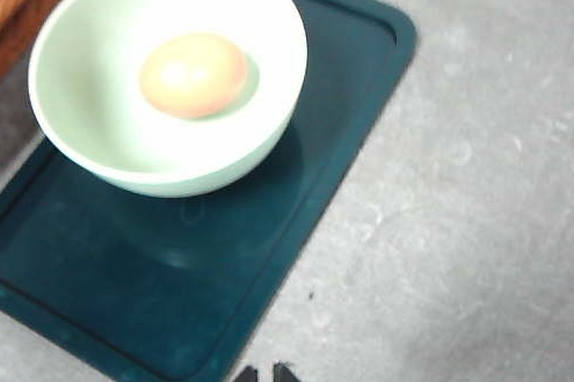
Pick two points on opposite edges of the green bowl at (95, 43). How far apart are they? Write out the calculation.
Actual size: about 12.8 cm
Edges: (29, 88), (300, 88)
Size in pixels = 300 - 29 = 271 px
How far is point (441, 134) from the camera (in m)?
0.300
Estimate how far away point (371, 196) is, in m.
0.290
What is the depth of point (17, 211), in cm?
29.6
